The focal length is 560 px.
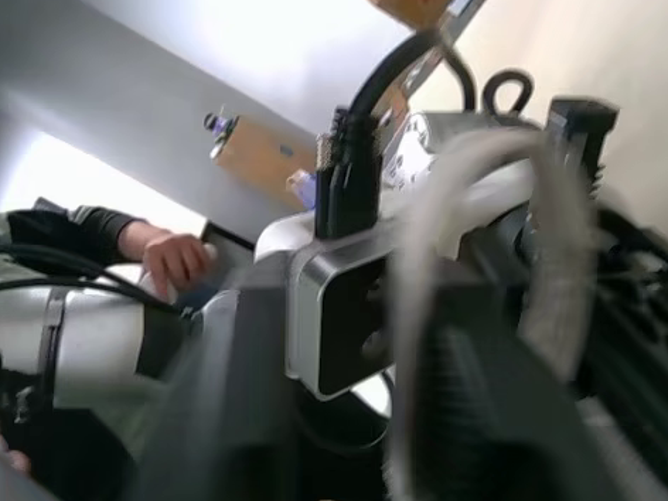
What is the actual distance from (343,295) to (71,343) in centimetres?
23.9

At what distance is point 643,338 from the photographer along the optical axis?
0.355 ft

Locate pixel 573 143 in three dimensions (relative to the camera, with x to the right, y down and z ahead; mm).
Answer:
(58, -26, 135)

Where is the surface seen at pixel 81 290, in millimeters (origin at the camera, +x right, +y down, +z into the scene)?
(-150, 24, 328)

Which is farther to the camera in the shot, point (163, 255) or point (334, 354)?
point (163, 255)

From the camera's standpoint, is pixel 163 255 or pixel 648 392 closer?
pixel 648 392

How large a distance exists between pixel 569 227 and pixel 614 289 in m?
0.02

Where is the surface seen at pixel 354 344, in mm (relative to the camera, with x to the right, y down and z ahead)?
(5, 22, 132)

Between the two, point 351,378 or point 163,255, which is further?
point 163,255

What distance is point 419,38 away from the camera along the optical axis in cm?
13.4

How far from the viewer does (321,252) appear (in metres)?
0.13

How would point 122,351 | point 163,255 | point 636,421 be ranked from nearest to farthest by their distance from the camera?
point 636,421 → point 122,351 → point 163,255

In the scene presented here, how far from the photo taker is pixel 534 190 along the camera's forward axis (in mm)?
119

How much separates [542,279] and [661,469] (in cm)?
3.7

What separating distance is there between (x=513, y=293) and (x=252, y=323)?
0.190 ft

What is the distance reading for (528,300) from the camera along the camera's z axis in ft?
0.36

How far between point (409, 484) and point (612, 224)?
0.10 metres

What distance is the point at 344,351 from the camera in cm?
13.1

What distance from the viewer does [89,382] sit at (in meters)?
0.31

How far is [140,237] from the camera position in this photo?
854 millimetres

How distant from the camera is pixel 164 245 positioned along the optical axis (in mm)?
796

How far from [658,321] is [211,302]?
0.295ft

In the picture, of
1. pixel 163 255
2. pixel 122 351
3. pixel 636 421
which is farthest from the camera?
pixel 163 255
